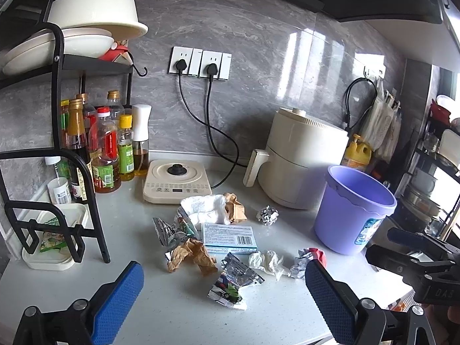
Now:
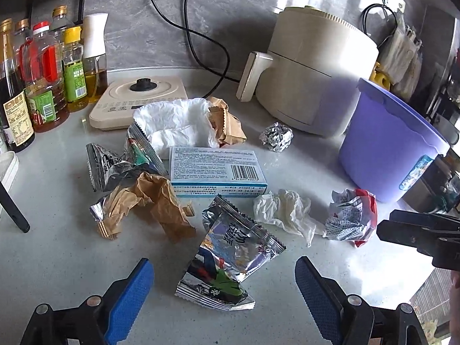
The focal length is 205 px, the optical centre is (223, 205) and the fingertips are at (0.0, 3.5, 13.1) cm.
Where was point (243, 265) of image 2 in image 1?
[240, 284]
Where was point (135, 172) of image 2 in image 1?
[186, 238]
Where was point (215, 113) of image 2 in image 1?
[228, 205]
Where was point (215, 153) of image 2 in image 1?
[228, 228]
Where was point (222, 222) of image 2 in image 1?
[231, 266]
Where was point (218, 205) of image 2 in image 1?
[229, 258]
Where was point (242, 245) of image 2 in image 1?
[241, 277]
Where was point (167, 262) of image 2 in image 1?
[200, 285]
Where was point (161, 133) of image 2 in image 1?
[196, 214]
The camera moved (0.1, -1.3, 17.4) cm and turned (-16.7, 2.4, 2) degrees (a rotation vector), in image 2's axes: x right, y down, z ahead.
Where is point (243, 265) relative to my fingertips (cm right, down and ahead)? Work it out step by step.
In image 1: (240, 284)
Lens distortion: too large to triangulate
Estimated depth ≈ 13.6 cm
Right of the camera = (x - centre x) · depth / focal length = (243 - 223) · 13.6 / 205 = 1.3 cm
Down from the camera = (y - centre y) · depth / focal length = (265 - 205) · 13.6 / 205 = 4.0 cm
From the fingertips = (right, down, depth) - fingertips = (1.3, 4.0, 13.6) - (0.0, 3.5, 13.1) = (1.3, 0.5, 0.5) cm
Between the fingers? yes
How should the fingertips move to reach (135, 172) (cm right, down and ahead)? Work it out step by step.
In image 1: (186, 238)
Lens distortion: too large to triangulate
Estimated depth ≈ 17.5 cm
Right of the camera ≈ -8.1 cm
Down from the camera ≈ -3.1 cm
From the fingertips = (right, down, depth) - fingertips = (-8.1, -3.1, 17.5) - (0.0, 3.5, 13.1) = (-8.1, -6.6, 4.4) cm
Between the fingers? no
